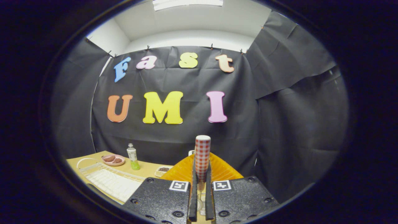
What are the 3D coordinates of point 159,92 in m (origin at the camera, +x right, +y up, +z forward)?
(-0.364, 0.219, 0.791)

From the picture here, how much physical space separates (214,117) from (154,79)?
2.220 feet

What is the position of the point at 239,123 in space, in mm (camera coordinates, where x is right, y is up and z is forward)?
(329, -93, 838)

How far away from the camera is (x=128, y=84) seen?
0.737 metres

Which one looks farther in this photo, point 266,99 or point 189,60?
point 189,60

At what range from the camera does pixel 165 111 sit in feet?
2.547

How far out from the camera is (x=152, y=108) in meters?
0.762

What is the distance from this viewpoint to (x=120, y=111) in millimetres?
690

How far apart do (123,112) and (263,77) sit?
4.315ft

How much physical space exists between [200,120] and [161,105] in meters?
0.354

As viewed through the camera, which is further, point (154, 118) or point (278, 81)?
point (154, 118)

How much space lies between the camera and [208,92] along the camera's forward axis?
0.852 meters

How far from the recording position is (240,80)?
2.949 feet

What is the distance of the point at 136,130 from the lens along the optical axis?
2.312ft

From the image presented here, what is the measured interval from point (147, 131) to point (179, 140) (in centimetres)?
28.5

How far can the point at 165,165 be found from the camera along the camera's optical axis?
0.653 meters

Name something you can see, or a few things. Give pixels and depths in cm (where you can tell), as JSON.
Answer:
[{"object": "spoon", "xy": [202, 156]}, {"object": "pink dish", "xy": [112, 159]}, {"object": "tan table", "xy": [146, 169], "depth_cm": 48.5}, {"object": "white dish rack", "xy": [109, 180]}, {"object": "clear bottle", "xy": [133, 156]}, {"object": "small white basket", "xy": [162, 170], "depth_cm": 50.7}]

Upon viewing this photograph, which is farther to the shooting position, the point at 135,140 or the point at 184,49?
the point at 184,49
